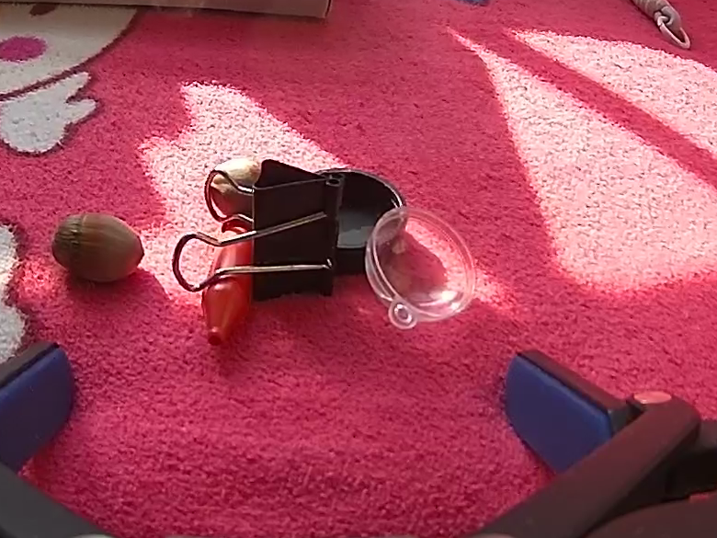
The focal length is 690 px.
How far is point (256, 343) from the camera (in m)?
0.157
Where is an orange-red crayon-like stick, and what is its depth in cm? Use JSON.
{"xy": [222, 301], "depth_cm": 15.5}
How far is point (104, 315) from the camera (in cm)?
16.0
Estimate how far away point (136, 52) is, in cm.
26.5
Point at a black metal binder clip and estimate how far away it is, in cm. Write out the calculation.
Pixel: (294, 205)
Edges: (252, 275), (269, 160)
Apparent span = √((269 − 252)² + (275 − 160)²) = 116 px
True span ≈ 2.8 cm
Distance from the camera = focal length × true span / apparent span = 690 × 2.8 / 116 = 16.7 cm
